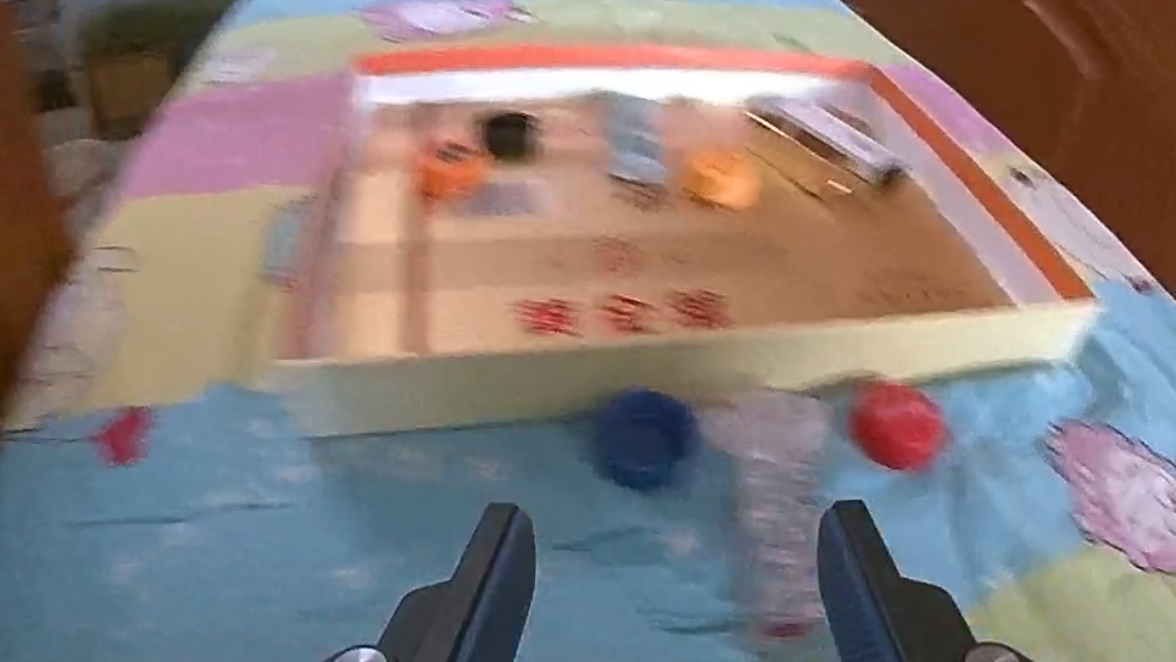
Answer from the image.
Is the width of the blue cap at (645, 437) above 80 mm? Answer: No
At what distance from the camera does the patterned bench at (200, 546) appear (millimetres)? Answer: About 173 mm
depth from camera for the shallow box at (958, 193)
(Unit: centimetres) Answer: About 35.7 cm
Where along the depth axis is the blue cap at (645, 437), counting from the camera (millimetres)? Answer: About 221 mm
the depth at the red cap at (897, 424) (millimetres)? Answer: About 235 mm
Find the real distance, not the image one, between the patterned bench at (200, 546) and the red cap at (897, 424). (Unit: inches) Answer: About 8.5 in
